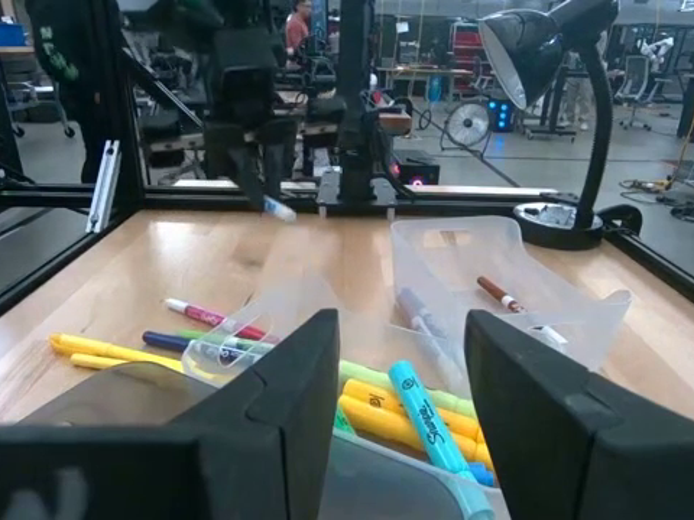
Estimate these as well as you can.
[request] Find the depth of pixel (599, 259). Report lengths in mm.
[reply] Approx. 617 millimetres.
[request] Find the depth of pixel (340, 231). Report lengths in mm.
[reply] Approx. 689 millimetres.
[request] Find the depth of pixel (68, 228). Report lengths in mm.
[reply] Approx. 678 millimetres.
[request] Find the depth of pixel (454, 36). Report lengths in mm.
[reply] Approx. 4011 millimetres.
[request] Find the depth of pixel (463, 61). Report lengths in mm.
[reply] Approx. 4084 millimetres.
